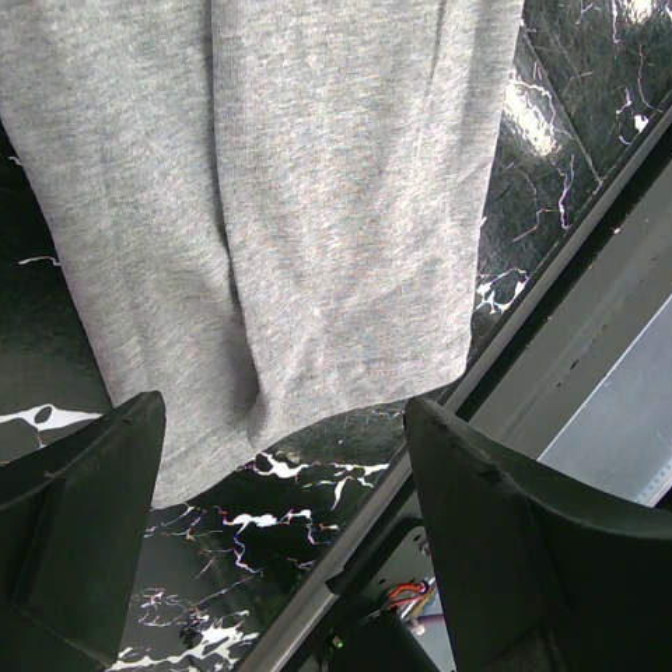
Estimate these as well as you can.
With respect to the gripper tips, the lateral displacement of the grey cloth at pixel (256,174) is 10 millimeters left.
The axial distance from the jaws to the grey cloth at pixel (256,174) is 71 millimeters.
